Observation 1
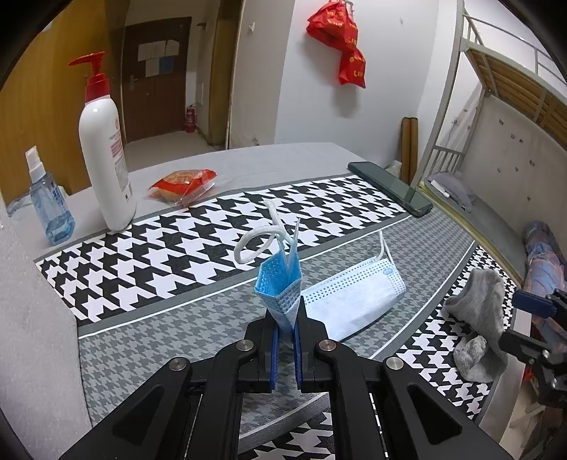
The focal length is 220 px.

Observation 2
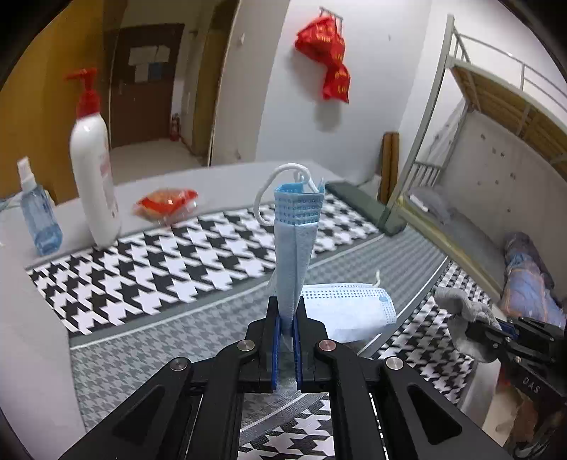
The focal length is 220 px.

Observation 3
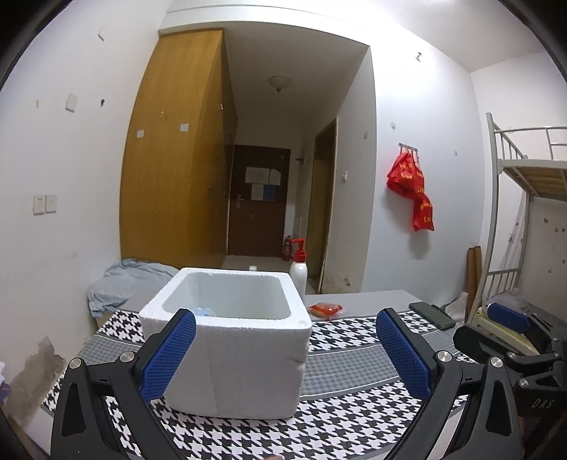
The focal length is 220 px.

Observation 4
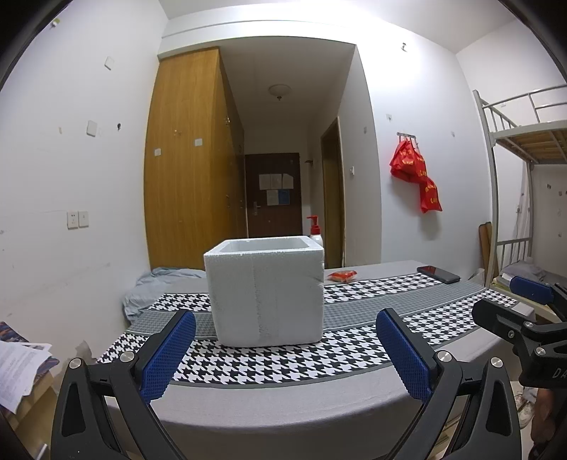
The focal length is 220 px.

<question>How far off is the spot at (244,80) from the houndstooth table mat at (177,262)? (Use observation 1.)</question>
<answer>Approximately 6 ft.</answer>
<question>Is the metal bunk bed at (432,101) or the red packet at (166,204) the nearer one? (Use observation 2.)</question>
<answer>The red packet, by the look of it.</answer>
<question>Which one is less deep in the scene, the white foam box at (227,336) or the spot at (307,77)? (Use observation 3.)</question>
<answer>the white foam box at (227,336)</answer>
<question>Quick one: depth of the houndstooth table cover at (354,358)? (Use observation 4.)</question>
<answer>Looks like 1 ft.</answer>
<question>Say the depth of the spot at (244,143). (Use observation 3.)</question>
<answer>12 ft.</answer>
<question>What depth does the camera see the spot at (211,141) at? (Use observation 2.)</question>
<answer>I'd say 6 ft.</answer>
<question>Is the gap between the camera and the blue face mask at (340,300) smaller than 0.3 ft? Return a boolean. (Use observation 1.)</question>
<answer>false</answer>
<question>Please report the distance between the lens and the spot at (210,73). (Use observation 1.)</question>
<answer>It's roughly 6 ft from the lens.</answer>
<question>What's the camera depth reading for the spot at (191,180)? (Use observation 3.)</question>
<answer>4 ft or so.</answer>
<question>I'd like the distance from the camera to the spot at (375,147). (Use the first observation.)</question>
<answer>It's 6 ft away.</answer>
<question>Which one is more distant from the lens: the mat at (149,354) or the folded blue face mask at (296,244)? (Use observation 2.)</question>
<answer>It would be the mat.</answer>
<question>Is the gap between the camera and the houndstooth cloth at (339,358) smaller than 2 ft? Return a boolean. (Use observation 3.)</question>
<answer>true</answer>
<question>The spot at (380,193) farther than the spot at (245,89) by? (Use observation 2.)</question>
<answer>The gap is 3 ft.</answer>
